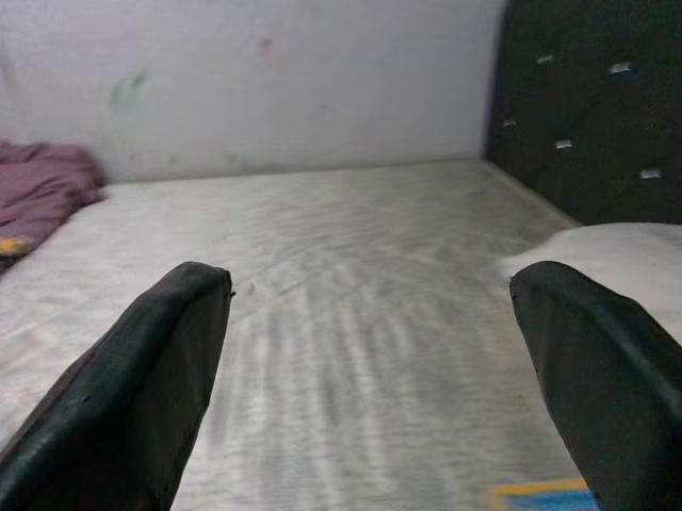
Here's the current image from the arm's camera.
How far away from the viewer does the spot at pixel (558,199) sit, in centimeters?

The spot at pixel (558,199) sits about 105.3 centimeters away.

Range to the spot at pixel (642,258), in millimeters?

Depth: 578 millimeters.

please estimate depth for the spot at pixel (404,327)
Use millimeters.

It's about 705 millimeters away.

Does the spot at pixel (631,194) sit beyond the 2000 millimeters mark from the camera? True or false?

false

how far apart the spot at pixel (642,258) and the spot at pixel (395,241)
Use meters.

Straight line: 0.477 meters.

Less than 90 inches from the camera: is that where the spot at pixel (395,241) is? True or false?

true

